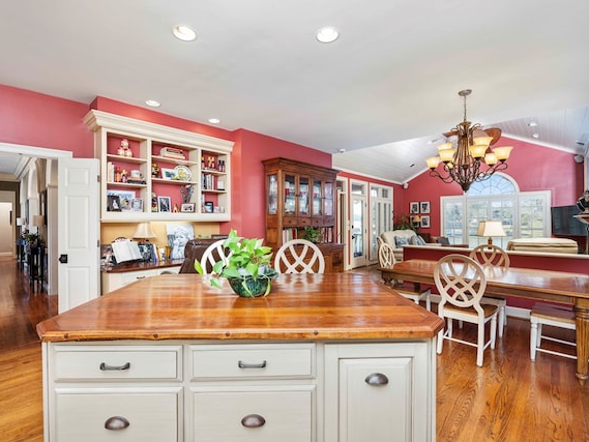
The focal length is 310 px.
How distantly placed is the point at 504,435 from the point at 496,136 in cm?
354

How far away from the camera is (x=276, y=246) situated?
15.1 feet

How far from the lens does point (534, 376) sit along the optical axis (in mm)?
2556

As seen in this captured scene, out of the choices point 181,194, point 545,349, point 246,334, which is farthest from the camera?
point 181,194

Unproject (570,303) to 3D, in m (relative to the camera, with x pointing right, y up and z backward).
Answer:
(2.20, -0.66, -2.52)

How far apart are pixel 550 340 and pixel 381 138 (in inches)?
131

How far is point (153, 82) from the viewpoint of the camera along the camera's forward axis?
296 cm

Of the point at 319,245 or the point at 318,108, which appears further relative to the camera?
the point at 319,245

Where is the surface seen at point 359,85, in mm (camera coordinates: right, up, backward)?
(641, 1340, -3065)

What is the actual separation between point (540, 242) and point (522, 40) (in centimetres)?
413

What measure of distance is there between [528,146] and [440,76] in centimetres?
725

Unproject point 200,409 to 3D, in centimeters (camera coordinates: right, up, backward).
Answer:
(-36, -71, -116)

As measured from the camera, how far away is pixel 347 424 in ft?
3.92

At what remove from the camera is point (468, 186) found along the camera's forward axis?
4041mm

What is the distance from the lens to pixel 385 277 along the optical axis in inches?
149

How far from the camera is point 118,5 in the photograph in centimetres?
189

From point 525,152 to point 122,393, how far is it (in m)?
10.2

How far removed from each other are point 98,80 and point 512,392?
14.4 ft

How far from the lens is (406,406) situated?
1.21 meters

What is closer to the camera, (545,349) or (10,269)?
(545,349)

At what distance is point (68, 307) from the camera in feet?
10.2

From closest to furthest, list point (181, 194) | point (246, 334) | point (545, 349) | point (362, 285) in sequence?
point (246, 334) < point (362, 285) < point (545, 349) < point (181, 194)

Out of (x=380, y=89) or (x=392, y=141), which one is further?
(x=392, y=141)
